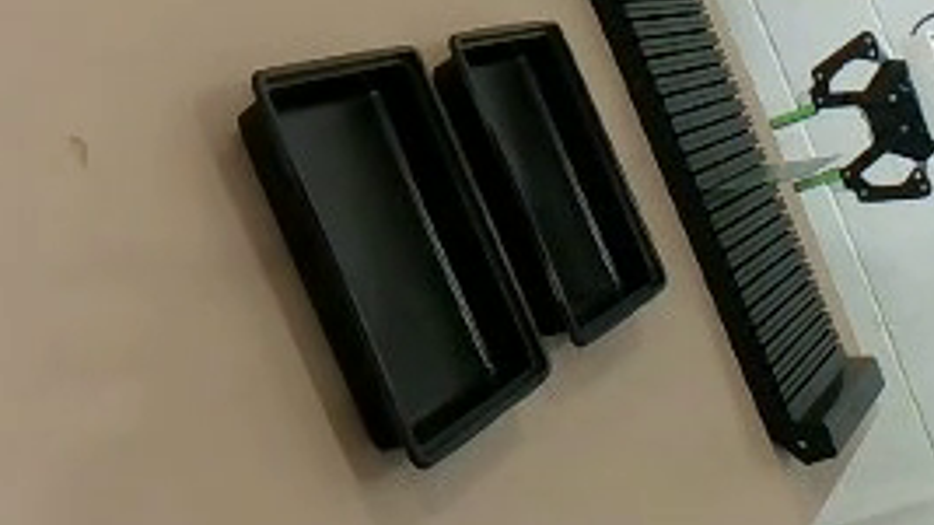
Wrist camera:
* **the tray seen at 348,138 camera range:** 621 millimeters
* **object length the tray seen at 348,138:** 189 millimeters
